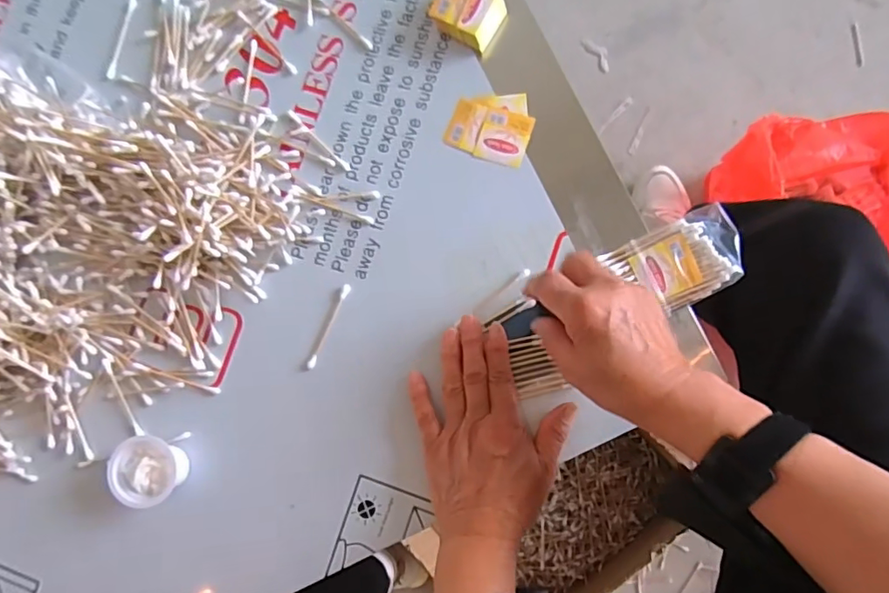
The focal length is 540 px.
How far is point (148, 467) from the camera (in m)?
0.410
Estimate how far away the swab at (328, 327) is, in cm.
43.1
